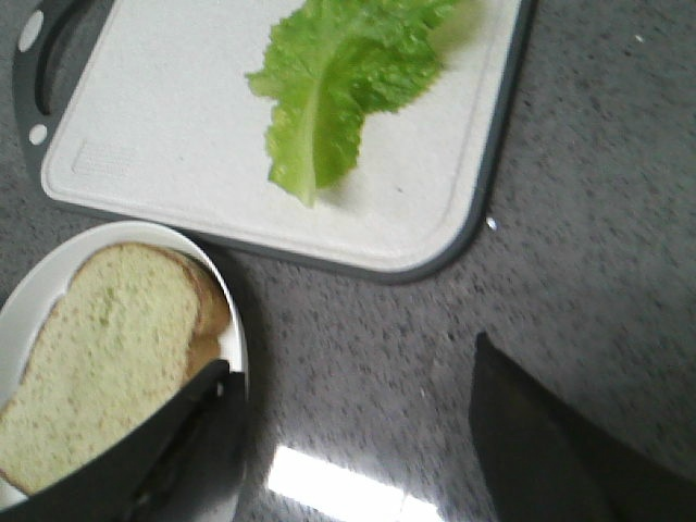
**Is the distance from the camera to pixel (x=171, y=132) smaller than the distance from the camera to pixel (x=351, y=102)? Yes or no?**
no

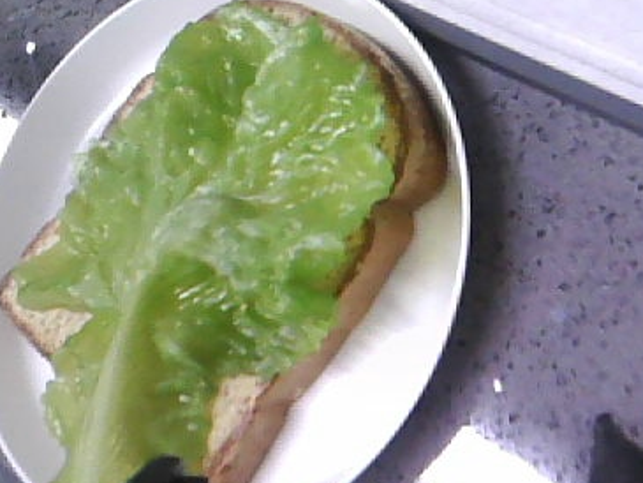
**Is the distance from the camera to pixel (x=7, y=297) smaller than the distance from the camera to pixel (x=374, y=300)? Yes or no?**
no

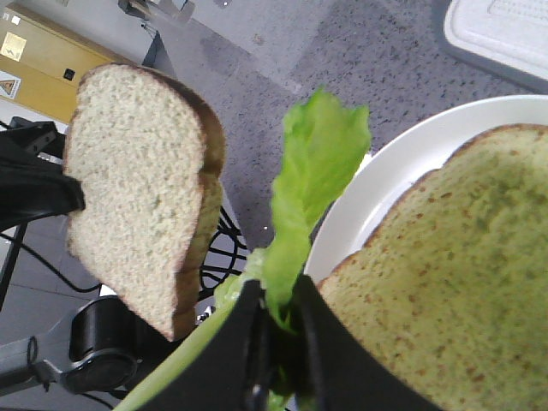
**Is the distance from the camera to pixel (x=287, y=236) smaller than the distance from the camera to pixel (x=443, y=311)? Yes or no?**
yes

